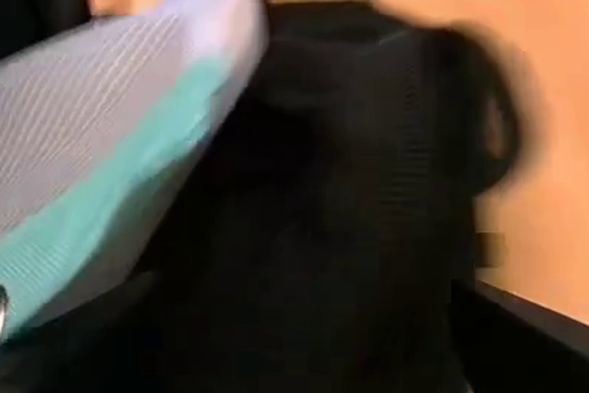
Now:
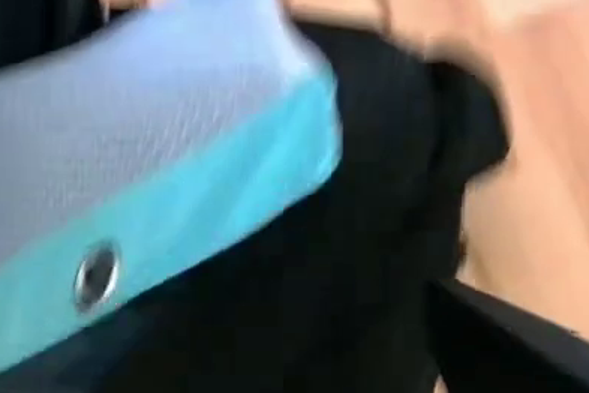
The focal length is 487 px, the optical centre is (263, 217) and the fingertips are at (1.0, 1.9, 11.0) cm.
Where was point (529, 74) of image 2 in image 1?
[537, 38]
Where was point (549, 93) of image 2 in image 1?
[561, 58]
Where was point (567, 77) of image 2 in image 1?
[581, 37]
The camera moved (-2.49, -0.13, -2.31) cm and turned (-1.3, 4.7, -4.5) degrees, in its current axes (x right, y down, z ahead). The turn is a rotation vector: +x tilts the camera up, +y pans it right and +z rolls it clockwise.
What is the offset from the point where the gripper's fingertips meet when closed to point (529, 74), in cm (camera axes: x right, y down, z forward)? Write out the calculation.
Same point in image 1: (537, 38)
Lens distortion: small
Without the rotation = (537, 38) rotated by (1.3, -4.7, 4.5) degrees = (501, 53)
Disparity in x = 501 − 529 = -28 px
Pixels from centre = 501 − 263 = 238 px
Depth = (focal length × move right − pixels from centre × move ahead) / disparity = (487 × (-2.49) − 238 × (-2.31)) / (-28) = (-1212.63 − (-549.78)) / (-28) = -662.85 / (-28) = 23.7 cm
Right of the camera ≈ 13.2 cm
Down from the camera ≈ -7.0 cm
From the fingertips = (right, down, depth) − fingertips = (13.2, -7.0, 23.7) − (1.0, 1.9, 11.0) = (12.2, -8.9, 12.7) cm
Between the fingers? no
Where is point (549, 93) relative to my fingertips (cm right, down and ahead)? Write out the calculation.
Same point in image 1: (561, 58)
Lens distortion: small
Without the rotation = (561, 58) rotated by (1.3, -4.7, 4.5) degrees = (522, 75)
Disparity in x = 522 − 549 = -27 px
Pixels from centre = 522 − 263 = 259 px
Depth = (focal length × move right − pixels from centre × move ahead) / disparity = (487 × (-2.49) − 259 × (-2.31)) / (-27) = (-1212.63 − (-598.29)) / (-27) = -614.34 / (-27) = 22.8 cm
Right of the camera ≈ 13.6 cm
Down from the camera ≈ -5.9 cm
From the fingertips = (right, down, depth) − fingertips = (13.6, -5.9, 22.8) − (1.0, 1.9, 11.0) = (12.6, -7.8, 11.8) cm
Between the fingers? no
